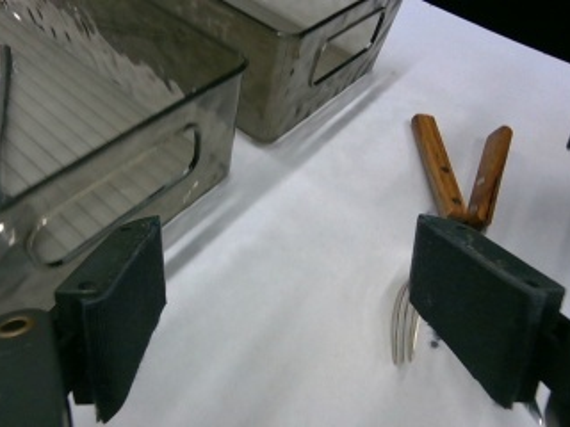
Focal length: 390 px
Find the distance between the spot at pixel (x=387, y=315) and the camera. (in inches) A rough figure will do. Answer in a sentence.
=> The depth of the spot at pixel (x=387, y=315) is 8 in.
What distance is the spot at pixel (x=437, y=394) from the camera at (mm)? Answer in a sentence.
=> Looking through the camera, the spot at pixel (x=437, y=394) is about 181 mm away.
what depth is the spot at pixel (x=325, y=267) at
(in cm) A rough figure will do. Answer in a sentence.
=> Seen from the camera, the spot at pixel (x=325, y=267) lies at a depth of 21 cm.
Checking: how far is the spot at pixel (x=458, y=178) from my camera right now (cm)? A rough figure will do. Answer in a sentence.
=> Seen from the camera, the spot at pixel (x=458, y=178) lies at a depth of 27 cm.
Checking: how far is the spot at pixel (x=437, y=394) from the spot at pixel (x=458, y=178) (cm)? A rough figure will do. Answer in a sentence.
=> A straight line from the spot at pixel (x=437, y=394) to the spot at pixel (x=458, y=178) would be 15 cm long.
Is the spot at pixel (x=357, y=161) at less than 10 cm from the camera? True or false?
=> false
